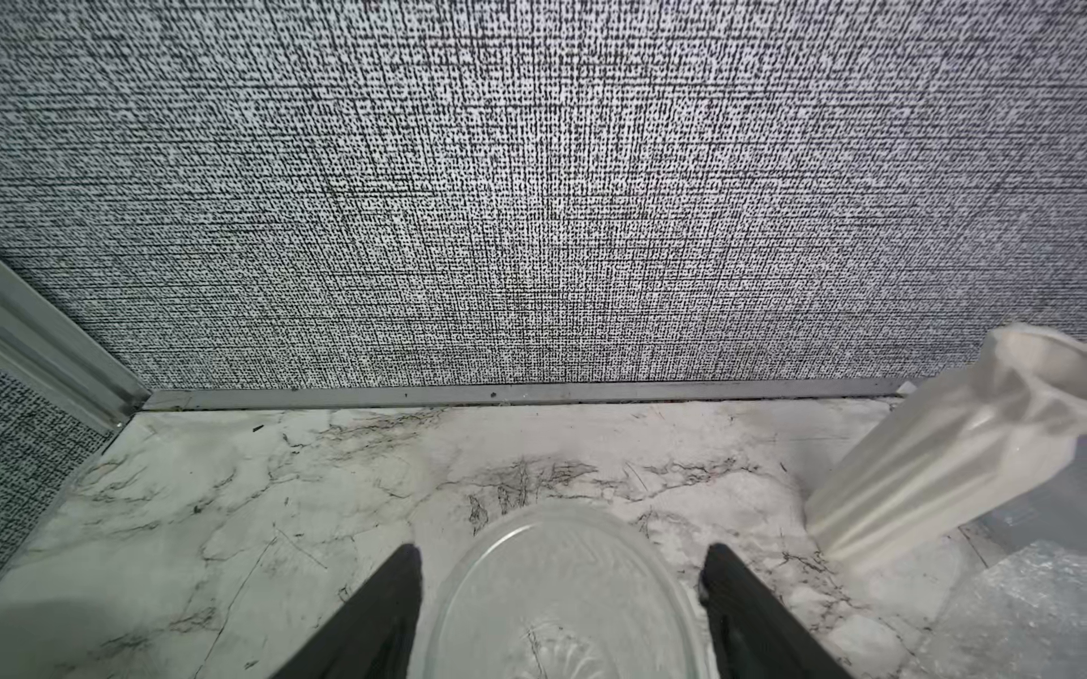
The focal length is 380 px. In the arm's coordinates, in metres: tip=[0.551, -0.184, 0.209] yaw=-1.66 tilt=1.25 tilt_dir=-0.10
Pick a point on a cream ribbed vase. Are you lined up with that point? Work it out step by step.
Cream ribbed vase: at (979, 437)
Going straight down, the gripper lands at: (548, 671)
Offset right in the picture ~ 0.205 m
Offset up in the picture ~ 0.067 m
Picture right, in the arm's axes = (cos(yaw), sin(yaw)) = (cos(-1.66), sin(-1.66)) = (-0.089, -0.996)
Picture up, in the arm's axes = (-sin(yaw), cos(yaw)) = (0.996, -0.089)
Move = offset right * picture right + offset up * picture up = 0.205 * (-0.089, -0.996) + 0.067 * (0.996, -0.089) = (0.048, -0.210) m
Goal = tip + move = (0.551, -0.184) + (0.048, -0.210) = (0.599, -0.394) m
Length of the move = sqrt(0.048**2 + (-0.210)**2) = 0.215 m
Lined up (within 0.02 m)? 0.215 >= 0.02, so no
